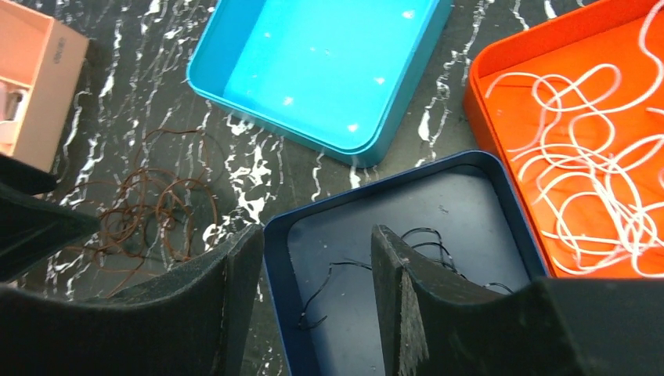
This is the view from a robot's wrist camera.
Input: What is the depth value of pixel (275, 137)?
Output: 332 mm
Input: Say the depth of pixel (399, 290).
Output: 85 mm
Input: Between pixel (642, 205) and pixel (335, 158), how far is it?
Output: 232 mm
